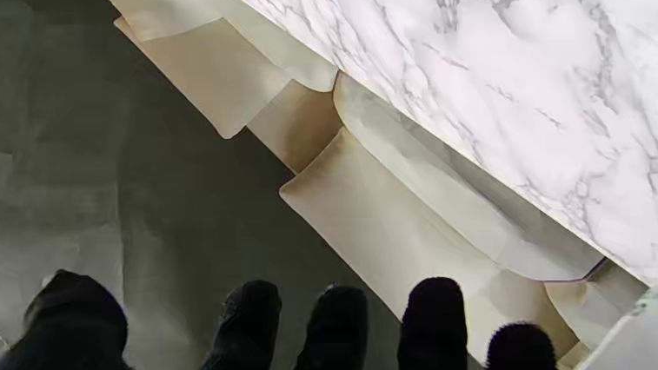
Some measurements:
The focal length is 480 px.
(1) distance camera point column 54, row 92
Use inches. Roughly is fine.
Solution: Around 32 in
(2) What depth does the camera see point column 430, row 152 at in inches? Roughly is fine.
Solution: Around 27 in
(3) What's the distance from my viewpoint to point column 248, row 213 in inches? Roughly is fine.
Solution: Around 28 in
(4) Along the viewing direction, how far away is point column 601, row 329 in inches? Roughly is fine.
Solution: Around 23 in
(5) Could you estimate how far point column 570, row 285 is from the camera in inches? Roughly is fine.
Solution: Around 24 in
